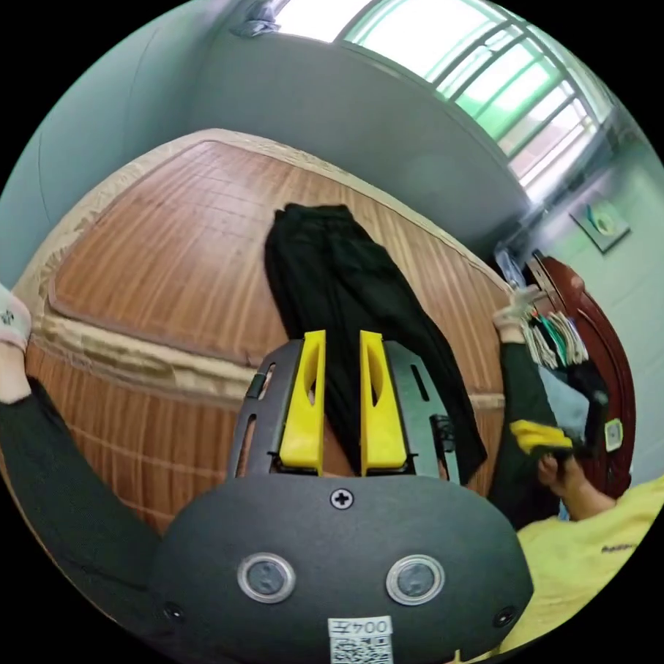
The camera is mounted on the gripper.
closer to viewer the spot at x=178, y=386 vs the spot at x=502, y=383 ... the spot at x=178, y=386
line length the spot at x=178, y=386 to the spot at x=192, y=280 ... 170 millimetres
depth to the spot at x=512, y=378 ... 554 millimetres
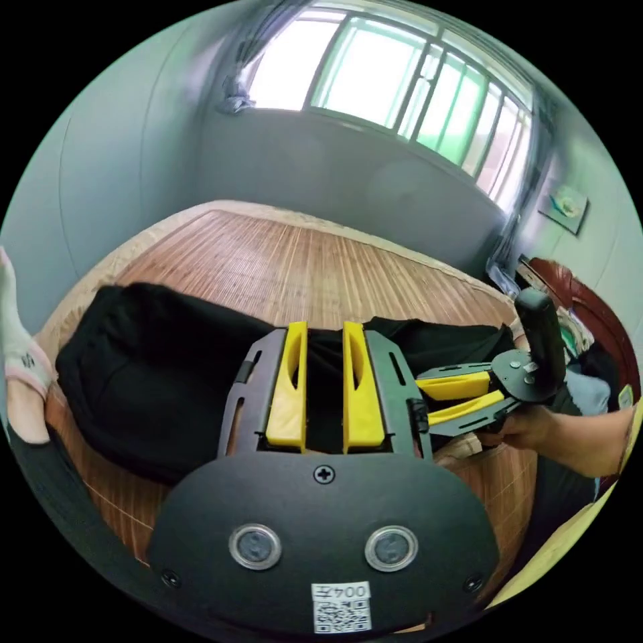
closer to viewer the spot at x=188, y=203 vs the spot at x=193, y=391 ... the spot at x=193, y=391
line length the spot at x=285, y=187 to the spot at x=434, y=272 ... 1228 millimetres
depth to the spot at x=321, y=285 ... 456 millimetres
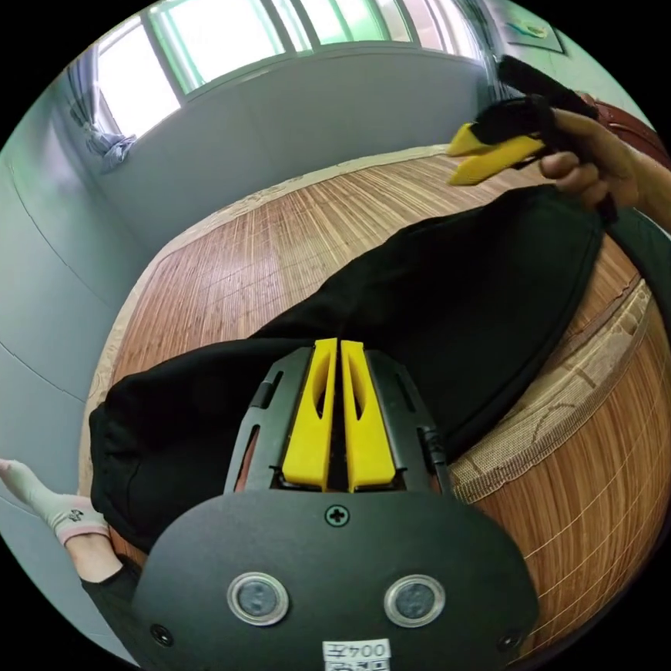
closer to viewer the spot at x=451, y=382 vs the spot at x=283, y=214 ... the spot at x=451, y=382
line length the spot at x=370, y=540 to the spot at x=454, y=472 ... 144 millimetres
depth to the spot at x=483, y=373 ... 170 millimetres
